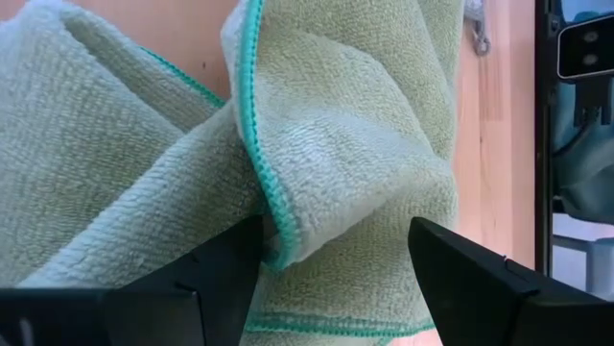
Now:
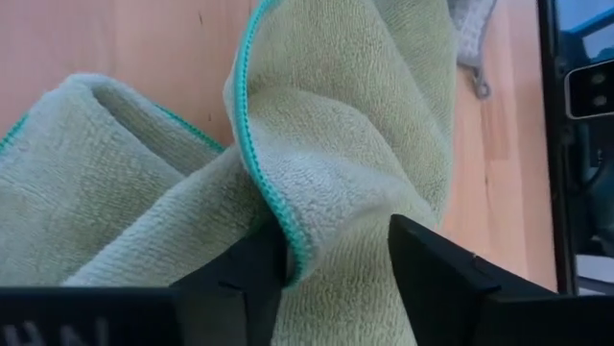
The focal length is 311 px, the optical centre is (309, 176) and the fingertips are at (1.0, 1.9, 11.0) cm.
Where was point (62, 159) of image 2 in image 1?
[33, 107]
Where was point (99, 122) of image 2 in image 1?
[77, 61]
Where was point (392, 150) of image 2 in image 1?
[409, 103]
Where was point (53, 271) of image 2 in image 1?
[34, 242]
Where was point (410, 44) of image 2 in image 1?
out of view
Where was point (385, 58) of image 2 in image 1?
[401, 2]
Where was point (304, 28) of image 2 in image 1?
out of view
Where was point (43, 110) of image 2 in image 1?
[2, 44]
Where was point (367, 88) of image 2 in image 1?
[380, 37]
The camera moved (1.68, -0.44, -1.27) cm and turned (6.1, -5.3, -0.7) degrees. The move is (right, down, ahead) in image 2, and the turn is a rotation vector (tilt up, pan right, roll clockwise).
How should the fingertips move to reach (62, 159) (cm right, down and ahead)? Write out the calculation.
In image 1: (33, 107)
Lens distortion: small
Without the rotation = (33, 107) rotated by (-6.1, 5.3, 0.7) degrees = (85, 142)
Disparity in x = 85 - 62 = 23 px
Pixels from centre = 85 - 309 = -224 px
Depth = (focal length × move right - pixels from centre × move ahead) / disparity = (311 × 1.68 - (-224) × (-1.27)) / 23 = (522.48 - 284.48) / 23 = 238 / 23 = 10.3 cm
Right of the camera = (x - centre x) × depth / focal length = (62 - 309) × 10.3 / 311 = -8.2 cm
Down from the camera = (y - centre y) × depth / focal length = (159 - 176) × 10.3 / 311 = -0.6 cm
From the fingertips = (right, down, depth) - fingertips = (-8.2, -0.6, 10.3) - (1.0, 1.9, 11.0) = (-9.2, -2.5, -0.7) cm
If I closed now, would that point be between the fingertips? no
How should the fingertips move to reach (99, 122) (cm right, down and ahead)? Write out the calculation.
In image 1: (77, 61)
Lens distortion: small
Without the rotation = (77, 61) rotated by (-6.1, 5.3, 0.7) degrees = (126, 101)
Disparity in x = 126 - 99 = 27 px
Pixels from centre = 126 - 309 = -183 px
Depth = (focal length × move right - pixels from centre × move ahead) / disparity = (311 × 1.68 - (-183) × (-1.27)) / 27 = (522.48 - 232.41) / 27 = 290.07 / 27 = 10.7 cm
Right of the camera = (x - centre x) × depth / focal length = (99 - 309) × 10.7 / 311 = -7.2 cm
Down from the camera = (y - centre y) × depth / focal length = (122 - 176) × 10.7 / 311 = -1.9 cm
From the fingertips = (right, down, depth) - fingertips = (-7.2, -1.9, 10.7) - (1.0, 1.9, 11.0) = (-8.2, -3.8, -0.3) cm
If I closed now, would that point be between the fingertips? no
